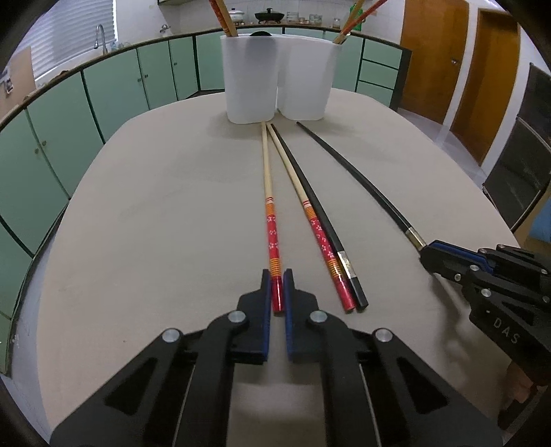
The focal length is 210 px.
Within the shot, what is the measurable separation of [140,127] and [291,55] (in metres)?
0.260

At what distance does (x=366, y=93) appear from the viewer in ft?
5.247

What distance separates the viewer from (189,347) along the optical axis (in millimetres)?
67

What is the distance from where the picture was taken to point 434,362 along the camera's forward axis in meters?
0.084

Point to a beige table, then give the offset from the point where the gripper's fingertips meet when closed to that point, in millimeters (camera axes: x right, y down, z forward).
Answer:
(155, 224), offset (-96, -36, 17)

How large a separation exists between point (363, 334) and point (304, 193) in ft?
0.386

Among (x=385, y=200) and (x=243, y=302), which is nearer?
(x=243, y=302)

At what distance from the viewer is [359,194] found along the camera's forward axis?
174 mm

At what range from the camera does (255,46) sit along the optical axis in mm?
164

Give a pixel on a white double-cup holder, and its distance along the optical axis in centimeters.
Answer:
(279, 79), 21.9 centimeters

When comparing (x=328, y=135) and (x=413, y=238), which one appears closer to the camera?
(x=413, y=238)

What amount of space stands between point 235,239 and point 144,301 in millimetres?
75

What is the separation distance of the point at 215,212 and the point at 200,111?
226 millimetres

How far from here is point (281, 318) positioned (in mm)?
110

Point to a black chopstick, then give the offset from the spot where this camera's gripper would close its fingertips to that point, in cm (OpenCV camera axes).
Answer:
(330,234), offset (3.7, -2.9, 1.1)

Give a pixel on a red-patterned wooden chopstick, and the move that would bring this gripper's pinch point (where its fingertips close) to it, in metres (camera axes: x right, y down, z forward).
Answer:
[270,220], offset (-0.004, -0.038, 0.019)

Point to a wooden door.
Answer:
(434, 51)

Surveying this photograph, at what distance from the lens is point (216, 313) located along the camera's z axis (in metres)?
0.110

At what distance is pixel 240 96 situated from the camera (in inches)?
8.62

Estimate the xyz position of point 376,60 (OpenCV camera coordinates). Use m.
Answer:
(0.895, -1.478, 1.302)

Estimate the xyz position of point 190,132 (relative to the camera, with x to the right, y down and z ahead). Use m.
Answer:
(-0.112, -0.121, 0.242)

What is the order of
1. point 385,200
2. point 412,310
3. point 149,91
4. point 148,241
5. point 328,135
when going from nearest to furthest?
point 412,310
point 148,241
point 385,200
point 328,135
point 149,91
